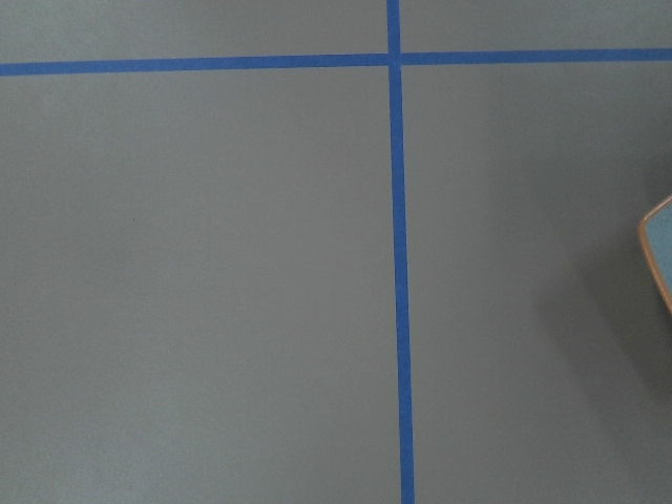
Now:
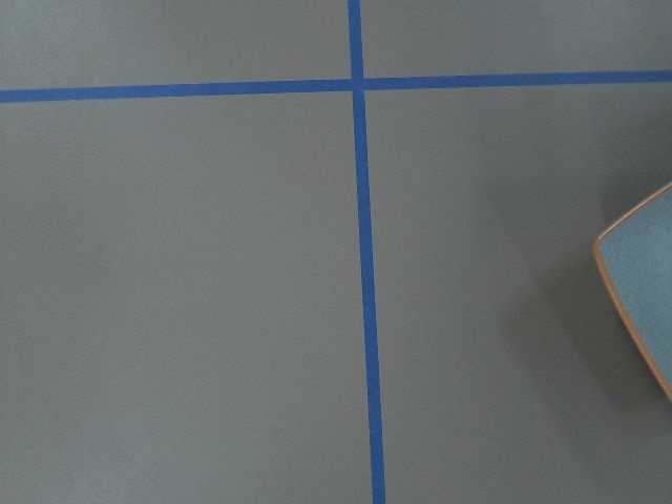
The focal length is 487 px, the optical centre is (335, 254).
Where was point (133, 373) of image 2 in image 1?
[165, 346]
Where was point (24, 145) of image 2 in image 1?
[60, 117]
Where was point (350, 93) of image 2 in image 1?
[386, 68]
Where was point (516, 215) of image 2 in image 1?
[554, 196]
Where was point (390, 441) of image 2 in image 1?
[419, 422]
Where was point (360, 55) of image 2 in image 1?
[397, 29]
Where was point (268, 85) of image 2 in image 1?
[303, 59]
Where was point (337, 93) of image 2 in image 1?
[373, 68]
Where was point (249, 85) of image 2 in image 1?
[284, 59]
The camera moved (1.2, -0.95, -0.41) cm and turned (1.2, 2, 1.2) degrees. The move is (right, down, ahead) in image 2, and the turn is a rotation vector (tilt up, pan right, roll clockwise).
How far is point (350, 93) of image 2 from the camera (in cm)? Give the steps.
In image 1: (386, 68)
Lens distortion: small
Without the rotation = (386, 68) rotated by (-1.2, -2, -1.2) degrees = (365, 79)
Parallax in x = 365 - 350 = 15 px
Pixels from centre = 365 - 335 = 30 px
Depth = (focal length · move right - pixels from centre · move ahead) / parallax = (487 · 1.2 - 30 · (-0.41)) / 15 = (584.4 - (-12.3)) / 15 = 596.7 / 15 = 39.8 cm
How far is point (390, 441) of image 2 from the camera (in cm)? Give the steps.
In image 1: (419, 422)
Lens distortion: small
Without the rotation = (419, 422) rotated by (-1.2, -2, -1.2) degrees = (406, 431)
Parallax in x = 406 - 390 = 16 px
Pixels from centre = 406 - 335 = 71 px
Depth = (focal length · move right - pixels from centre · move ahead) / parallax = (487 · 1.2 - 71 · (-0.41)) / 16 = (584.4 - (-29.11)) / 16 = 613.51 / 16 = 38.3 cm
